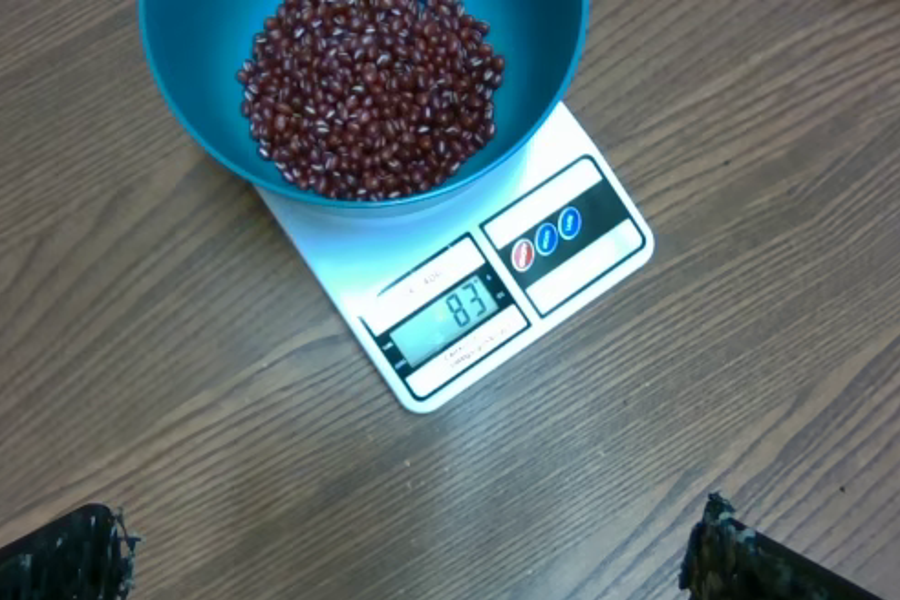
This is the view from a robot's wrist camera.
Query: Need the vertical delta between the gripper's pointing axis and the round deep blue bowl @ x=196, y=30 in end-effector coordinates.
Result: Up 77 millimetres.
Query: How far do the arm's fingertips sit from the scale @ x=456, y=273?
Result: Approximately 206 millimetres.
Query: What's the left-right separation from the fingertips to the display?
Result: Right 26 millimetres.
Query: In the photo, does the round deep blue bowl appear to the left of the hand? (yes/no)
Result: Yes.
Query: If the end effector travels 400 millimetres straight along where it's pointed, does it stop short of the round deep blue bowl? (yes/no)
Result: No.
